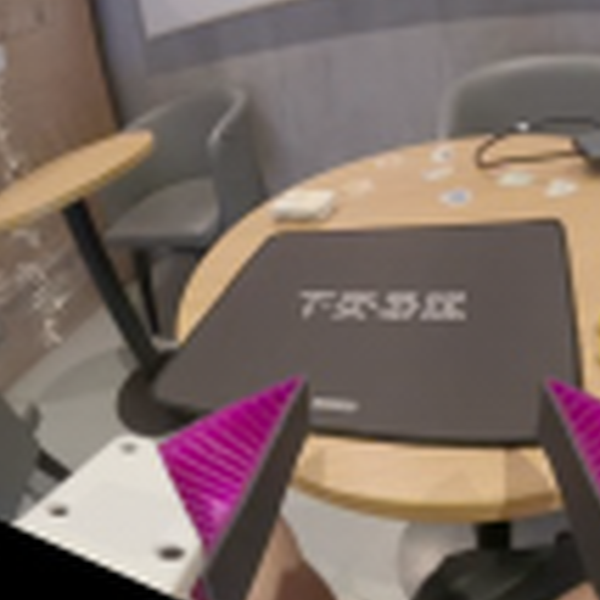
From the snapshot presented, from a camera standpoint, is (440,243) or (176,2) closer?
(440,243)

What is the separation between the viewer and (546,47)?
1.182 meters

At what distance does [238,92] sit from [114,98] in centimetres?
77.7

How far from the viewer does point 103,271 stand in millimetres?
1296

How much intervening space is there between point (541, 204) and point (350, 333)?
250mm

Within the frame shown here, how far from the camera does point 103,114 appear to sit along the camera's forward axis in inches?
75.15

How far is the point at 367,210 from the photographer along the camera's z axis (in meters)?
0.530

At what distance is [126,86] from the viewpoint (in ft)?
6.481

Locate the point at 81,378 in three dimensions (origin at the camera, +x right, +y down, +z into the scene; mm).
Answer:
(-903, 346, 1831)

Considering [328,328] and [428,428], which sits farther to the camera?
[328,328]

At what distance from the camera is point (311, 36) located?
1.489 m

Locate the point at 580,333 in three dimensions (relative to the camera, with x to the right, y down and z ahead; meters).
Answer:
(0.184, 0.029, 0.291)

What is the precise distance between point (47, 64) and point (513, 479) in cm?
202.8

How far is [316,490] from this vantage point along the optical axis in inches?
10.72

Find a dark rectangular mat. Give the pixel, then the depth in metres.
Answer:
(423, 350), 0.322 metres

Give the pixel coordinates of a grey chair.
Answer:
[142,165]

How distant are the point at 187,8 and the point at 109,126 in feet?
2.101

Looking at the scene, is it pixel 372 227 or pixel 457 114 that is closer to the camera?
pixel 372 227

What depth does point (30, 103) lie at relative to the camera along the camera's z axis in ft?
5.189
